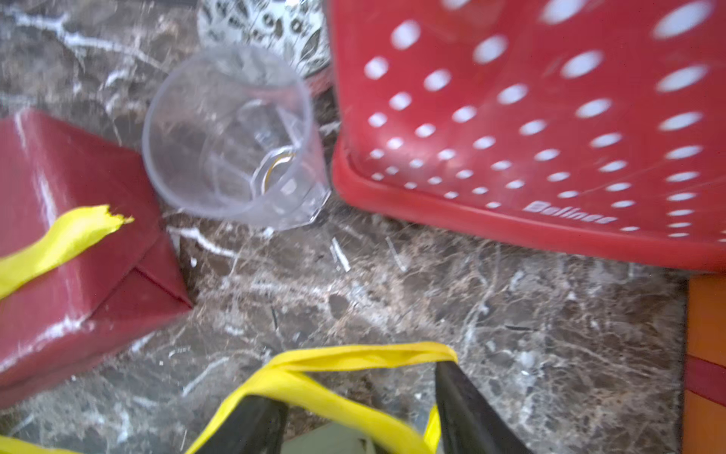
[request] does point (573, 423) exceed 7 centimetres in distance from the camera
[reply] yes
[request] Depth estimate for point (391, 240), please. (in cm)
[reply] 19.5
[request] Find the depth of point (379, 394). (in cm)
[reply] 17.7
